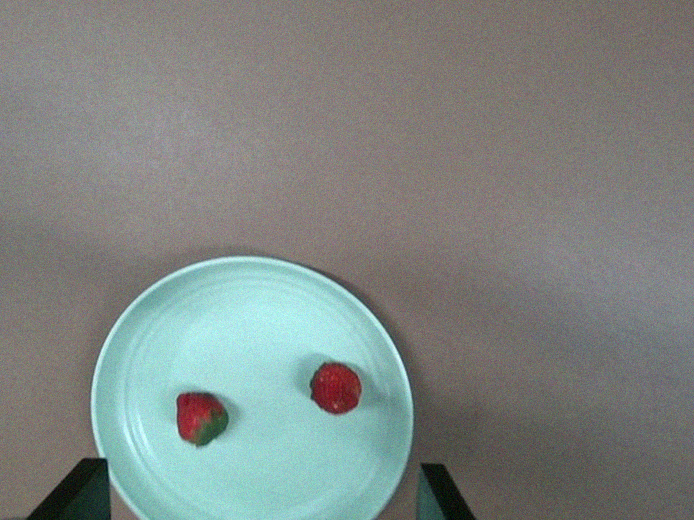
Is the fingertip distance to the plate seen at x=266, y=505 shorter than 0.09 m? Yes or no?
No.
